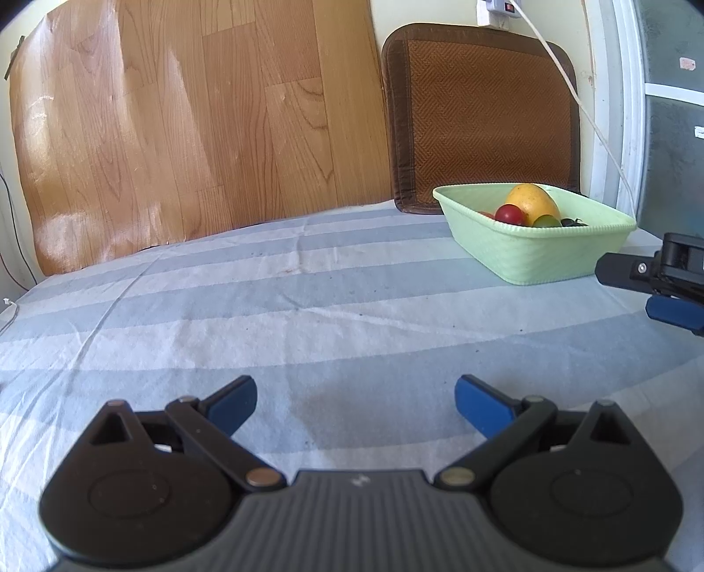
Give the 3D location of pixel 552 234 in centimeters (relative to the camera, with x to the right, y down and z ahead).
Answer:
(13.7, -4.9, 20.2)

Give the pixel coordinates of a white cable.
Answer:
[565,75]

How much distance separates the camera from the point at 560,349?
178 millimetres

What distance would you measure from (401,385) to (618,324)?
0.564 ft

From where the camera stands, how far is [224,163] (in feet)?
1.511

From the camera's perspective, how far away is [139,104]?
37.9cm

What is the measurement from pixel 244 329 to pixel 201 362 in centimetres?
4.3

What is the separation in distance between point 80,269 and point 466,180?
737 mm

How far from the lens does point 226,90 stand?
401 millimetres

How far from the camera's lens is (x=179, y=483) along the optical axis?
5.1 centimetres

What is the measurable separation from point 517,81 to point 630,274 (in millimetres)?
475

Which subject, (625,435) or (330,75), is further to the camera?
(330,75)

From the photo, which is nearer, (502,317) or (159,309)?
(502,317)

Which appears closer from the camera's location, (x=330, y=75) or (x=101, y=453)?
(x=101, y=453)

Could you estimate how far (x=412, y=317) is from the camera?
22.5cm

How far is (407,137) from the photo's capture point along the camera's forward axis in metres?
0.462

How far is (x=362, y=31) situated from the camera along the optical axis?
374 mm

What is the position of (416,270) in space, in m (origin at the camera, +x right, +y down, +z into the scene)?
(0.049, -0.029, 0.286)
